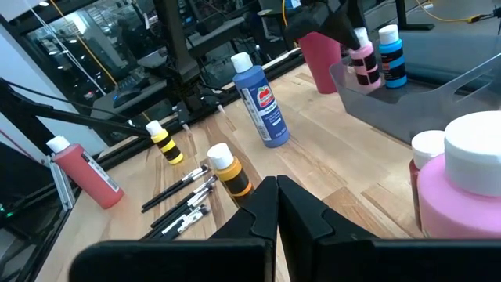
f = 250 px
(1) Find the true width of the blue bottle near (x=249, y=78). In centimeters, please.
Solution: 4.7 cm.
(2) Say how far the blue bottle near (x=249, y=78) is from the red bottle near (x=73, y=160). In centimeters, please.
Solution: 35.5 cm.
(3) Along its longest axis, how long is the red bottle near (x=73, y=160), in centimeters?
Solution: 16.4 cm.
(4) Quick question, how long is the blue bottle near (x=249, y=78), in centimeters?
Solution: 16.6 cm.
